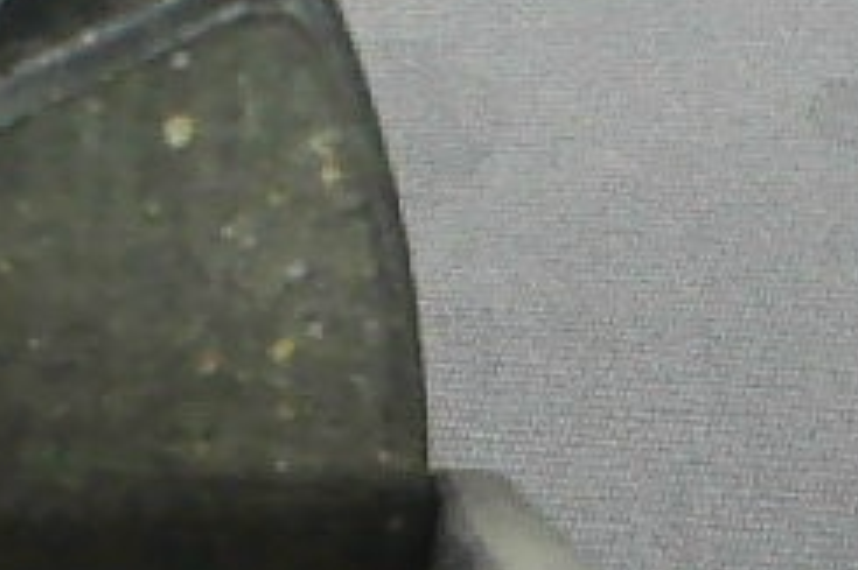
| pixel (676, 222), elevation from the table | 0.0 in |
